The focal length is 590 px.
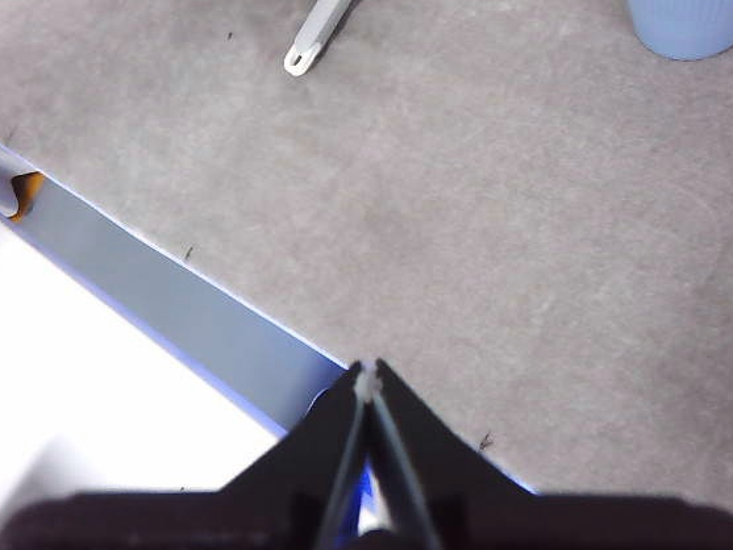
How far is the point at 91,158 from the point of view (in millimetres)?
431

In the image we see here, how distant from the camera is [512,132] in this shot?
31.6 centimetres

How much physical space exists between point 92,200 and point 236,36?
6.02 inches

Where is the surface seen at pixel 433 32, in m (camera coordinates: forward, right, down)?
(0.348, 0.040, -0.144)

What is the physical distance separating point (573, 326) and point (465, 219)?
7.8 centimetres

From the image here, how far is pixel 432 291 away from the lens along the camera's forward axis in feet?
1.024

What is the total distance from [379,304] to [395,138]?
0.321 ft

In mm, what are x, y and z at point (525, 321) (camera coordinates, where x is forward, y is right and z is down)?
(291, 78, 23)

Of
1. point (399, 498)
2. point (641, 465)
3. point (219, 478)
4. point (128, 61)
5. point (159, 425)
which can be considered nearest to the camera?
point (399, 498)

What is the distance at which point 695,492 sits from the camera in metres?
0.249

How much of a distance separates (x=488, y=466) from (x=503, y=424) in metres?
0.206

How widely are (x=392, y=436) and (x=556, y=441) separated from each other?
0.201 m

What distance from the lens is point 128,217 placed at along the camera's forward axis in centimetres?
40.4

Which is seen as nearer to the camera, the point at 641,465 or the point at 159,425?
the point at 641,465

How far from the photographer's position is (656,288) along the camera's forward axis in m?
0.272

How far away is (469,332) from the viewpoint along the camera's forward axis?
0.300 metres

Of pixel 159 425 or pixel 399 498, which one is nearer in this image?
pixel 399 498

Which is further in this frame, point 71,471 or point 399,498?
point 71,471

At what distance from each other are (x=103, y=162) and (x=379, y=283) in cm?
23.6

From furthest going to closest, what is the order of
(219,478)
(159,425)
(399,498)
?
(159,425)
(219,478)
(399,498)

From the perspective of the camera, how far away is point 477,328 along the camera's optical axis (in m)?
0.299

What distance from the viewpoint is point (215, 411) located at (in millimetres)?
342

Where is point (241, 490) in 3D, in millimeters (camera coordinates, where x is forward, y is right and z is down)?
(78, -16, 28)
